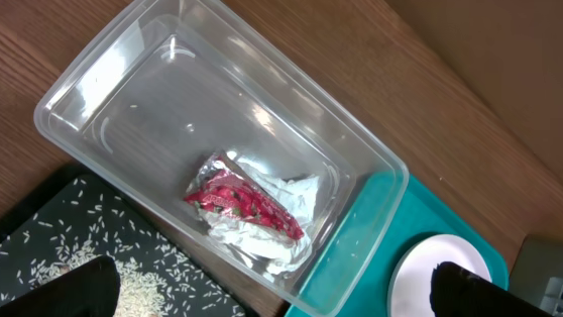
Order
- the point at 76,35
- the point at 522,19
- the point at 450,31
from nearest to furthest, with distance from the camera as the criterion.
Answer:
the point at 76,35 → the point at 522,19 → the point at 450,31

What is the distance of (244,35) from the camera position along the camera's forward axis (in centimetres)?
32.0

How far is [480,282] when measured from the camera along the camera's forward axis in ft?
0.258

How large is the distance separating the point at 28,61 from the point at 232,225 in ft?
0.893

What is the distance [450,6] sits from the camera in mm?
454

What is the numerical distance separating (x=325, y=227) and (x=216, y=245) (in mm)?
143

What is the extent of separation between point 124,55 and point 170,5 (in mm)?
67

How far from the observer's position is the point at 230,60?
392 mm

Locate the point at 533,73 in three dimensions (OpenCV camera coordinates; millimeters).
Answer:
(354, -120, 463)

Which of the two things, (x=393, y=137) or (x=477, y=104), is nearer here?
(x=393, y=137)

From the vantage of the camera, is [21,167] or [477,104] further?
[477,104]

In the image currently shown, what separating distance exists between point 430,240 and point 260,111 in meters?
0.300

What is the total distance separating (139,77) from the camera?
0.362m

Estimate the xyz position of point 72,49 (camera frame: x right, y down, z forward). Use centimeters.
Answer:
(-22.7, -11.7, 34.8)

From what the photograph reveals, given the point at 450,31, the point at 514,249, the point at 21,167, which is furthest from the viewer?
the point at 514,249

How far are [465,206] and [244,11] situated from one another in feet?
1.453

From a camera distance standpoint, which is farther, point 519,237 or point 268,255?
point 519,237

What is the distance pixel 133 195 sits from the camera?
0.307m

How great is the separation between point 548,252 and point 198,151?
0.558 metres

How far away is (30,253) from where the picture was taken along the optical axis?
0.315 meters

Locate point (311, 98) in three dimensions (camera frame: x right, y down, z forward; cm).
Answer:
(3.2, -6.5, 35.4)

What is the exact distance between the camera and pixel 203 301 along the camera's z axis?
36.8 centimetres

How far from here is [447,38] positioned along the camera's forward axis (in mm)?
500
